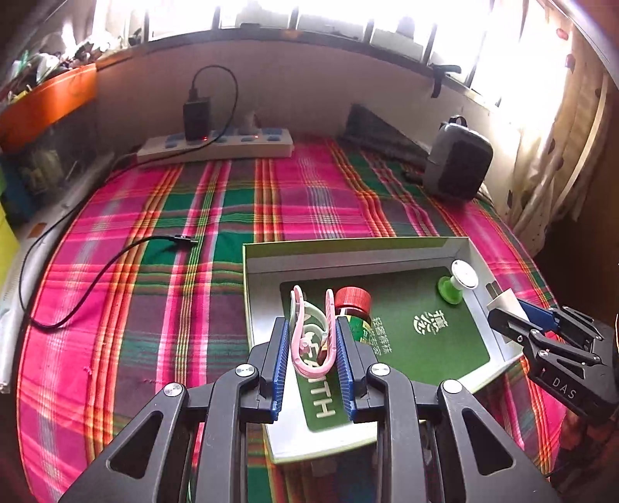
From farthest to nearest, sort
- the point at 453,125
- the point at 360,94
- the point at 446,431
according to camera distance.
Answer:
the point at 360,94, the point at 453,125, the point at 446,431

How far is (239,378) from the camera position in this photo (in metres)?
0.072

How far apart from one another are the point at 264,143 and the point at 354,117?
0.206 meters

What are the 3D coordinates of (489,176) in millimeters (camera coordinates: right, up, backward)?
(524, 251, -513)

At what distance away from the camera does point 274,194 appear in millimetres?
275

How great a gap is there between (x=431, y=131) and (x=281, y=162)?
0.372 metres

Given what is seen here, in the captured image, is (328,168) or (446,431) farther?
(328,168)

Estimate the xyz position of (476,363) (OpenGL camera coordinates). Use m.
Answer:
(0.156, -0.094, -0.168)

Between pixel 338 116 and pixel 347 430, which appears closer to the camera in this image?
pixel 347 430

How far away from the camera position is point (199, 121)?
0.291 metres

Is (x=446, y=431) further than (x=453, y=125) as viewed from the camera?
No

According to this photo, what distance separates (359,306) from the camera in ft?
0.525

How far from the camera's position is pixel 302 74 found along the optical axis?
0.333 meters

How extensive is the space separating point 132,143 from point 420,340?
575 mm

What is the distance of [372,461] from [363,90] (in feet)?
1.742

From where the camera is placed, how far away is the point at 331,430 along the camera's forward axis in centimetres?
12.6

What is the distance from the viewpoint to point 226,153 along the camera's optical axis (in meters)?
0.321

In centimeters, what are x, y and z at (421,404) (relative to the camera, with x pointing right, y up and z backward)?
(3.6, -4.6, -6.1)

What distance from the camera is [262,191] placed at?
0.902 ft

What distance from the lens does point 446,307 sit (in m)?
0.206

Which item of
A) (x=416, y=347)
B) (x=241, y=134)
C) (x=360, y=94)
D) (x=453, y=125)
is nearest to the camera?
(x=416, y=347)

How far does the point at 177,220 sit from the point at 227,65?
0.309 metres

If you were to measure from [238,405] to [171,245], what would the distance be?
192mm
